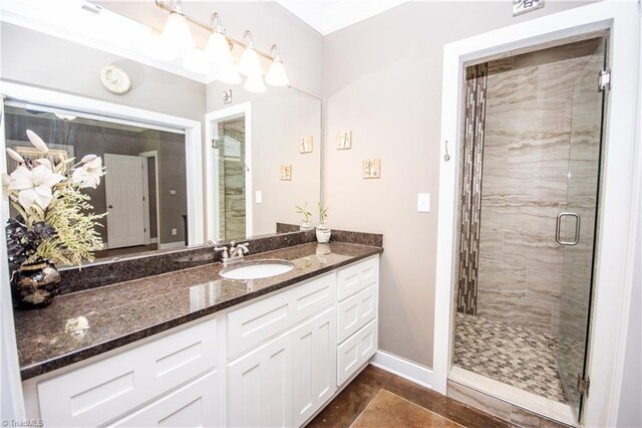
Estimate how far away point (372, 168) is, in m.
2.033
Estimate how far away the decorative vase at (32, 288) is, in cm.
89.9
